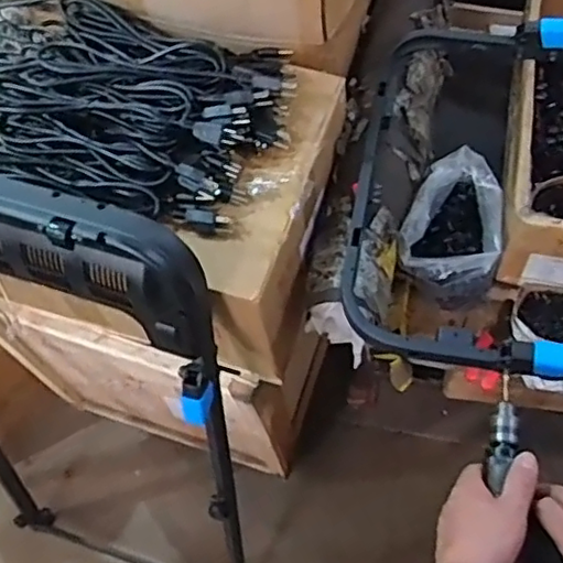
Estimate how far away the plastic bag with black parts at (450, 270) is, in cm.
96.5
